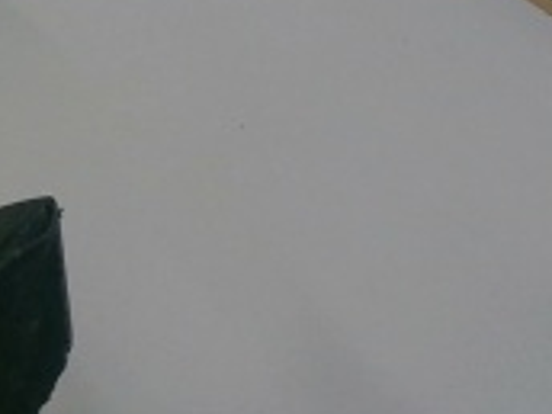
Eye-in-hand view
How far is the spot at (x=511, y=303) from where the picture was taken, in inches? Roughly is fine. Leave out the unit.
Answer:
10
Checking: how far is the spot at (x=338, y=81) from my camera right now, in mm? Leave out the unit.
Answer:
322
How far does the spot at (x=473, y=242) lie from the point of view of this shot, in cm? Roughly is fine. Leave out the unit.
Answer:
26
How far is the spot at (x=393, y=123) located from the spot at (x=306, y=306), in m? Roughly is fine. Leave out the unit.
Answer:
0.12
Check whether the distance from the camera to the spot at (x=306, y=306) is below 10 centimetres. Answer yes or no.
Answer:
No.
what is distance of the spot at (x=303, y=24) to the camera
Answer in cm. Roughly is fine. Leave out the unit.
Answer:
35
